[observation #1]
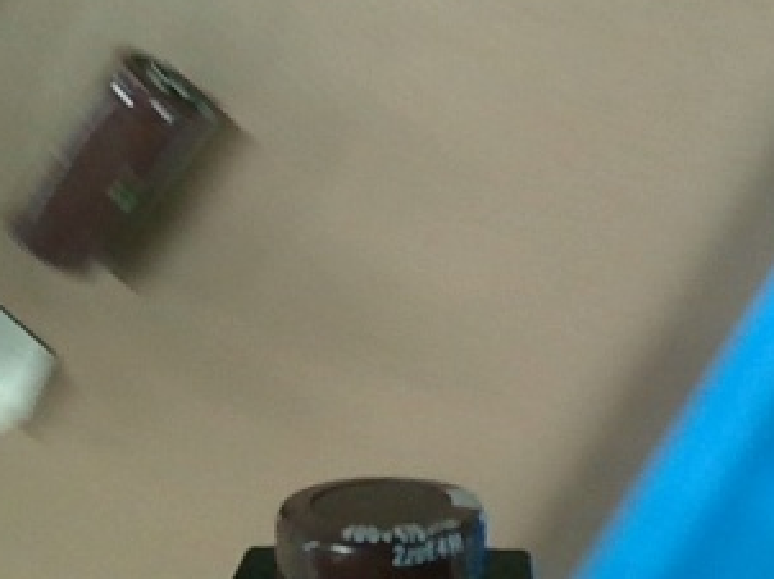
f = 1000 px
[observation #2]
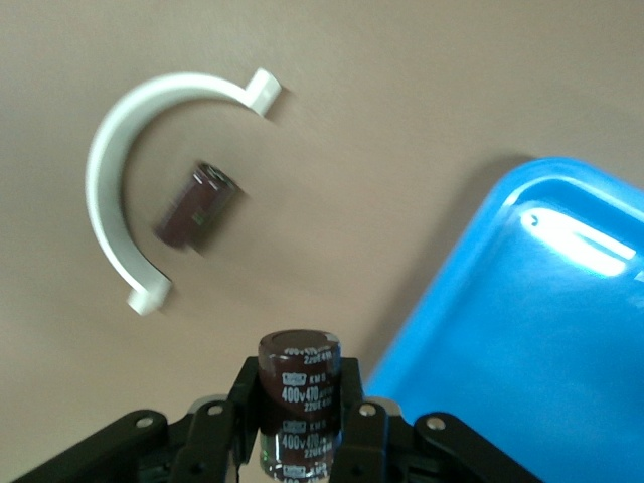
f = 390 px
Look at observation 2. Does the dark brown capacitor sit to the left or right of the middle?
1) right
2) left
2
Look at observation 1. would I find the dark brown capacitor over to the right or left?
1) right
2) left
2
